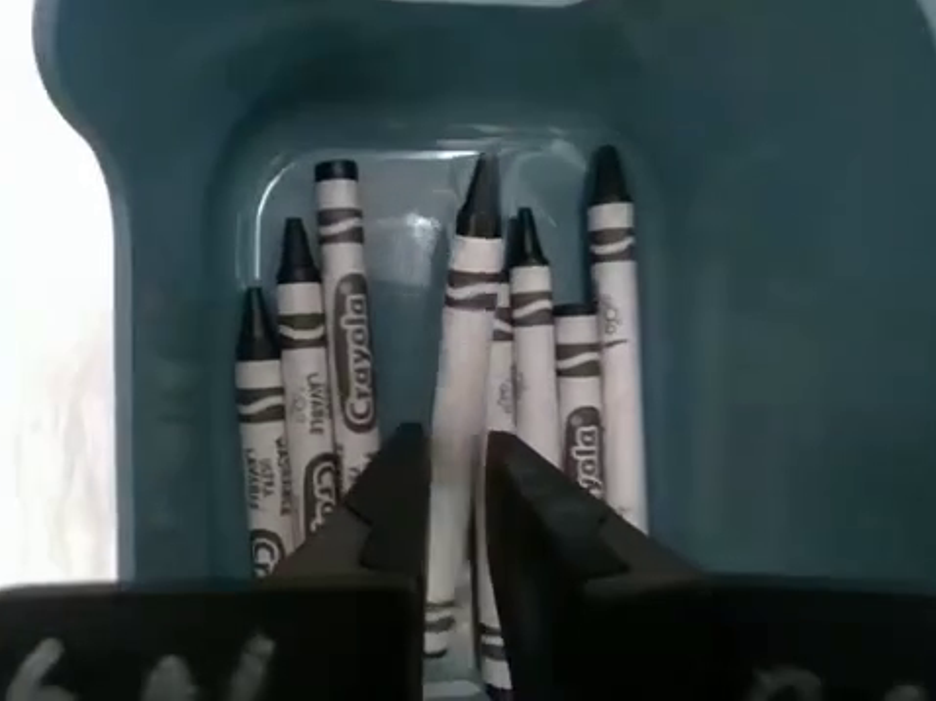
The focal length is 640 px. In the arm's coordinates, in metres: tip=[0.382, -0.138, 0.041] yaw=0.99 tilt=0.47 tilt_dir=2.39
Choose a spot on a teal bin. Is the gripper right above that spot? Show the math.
Teal bin: pixel (772, 102)
Spot straight below the gripper: (447, 454)
Error right in the picture: about 0.043 m
Error up in the picture: about 0.053 m
Picture right, in the arm's axes = (cos(yaw), sin(yaw)) = (cos(0.99), sin(0.99)) = (0.549, 0.836)
Picture up, in the arm's axes = (-sin(yaw), cos(yaw)) = (-0.836, 0.549)
Move = error right * picture right + error up * picture up = 0.043 * (0.549, 0.836) + 0.053 * (-0.836, 0.549) = (-0.021, 0.065) m
Goal = tip + move = (0.382, -0.138) + (-0.021, 0.065) = (0.361, -0.073) m
Length of the move = sqrt((-0.021)^2 + 0.065^2) = 0.068 m
Lined up (within 0.02 m)? 0.068 >= 0.02, so no
